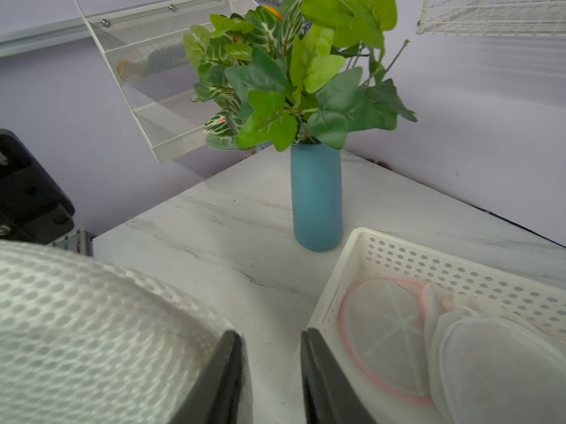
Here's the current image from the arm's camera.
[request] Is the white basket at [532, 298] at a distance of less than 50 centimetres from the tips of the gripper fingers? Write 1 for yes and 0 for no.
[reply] 1
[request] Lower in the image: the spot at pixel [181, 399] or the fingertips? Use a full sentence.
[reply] The spot at pixel [181, 399] is lower in the image.
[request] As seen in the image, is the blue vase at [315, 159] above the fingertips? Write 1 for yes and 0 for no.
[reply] 1.
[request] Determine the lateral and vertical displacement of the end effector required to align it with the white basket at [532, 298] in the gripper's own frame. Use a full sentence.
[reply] To center the white basket at [532, 298] on the tool axis, the gripper moves 33.2 centimetres to the right and 14.4 centimetres down.
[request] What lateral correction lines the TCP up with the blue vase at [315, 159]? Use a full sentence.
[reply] The TCP must translate sideways to align with the blue vase, by 6.4 centimetres to the right.
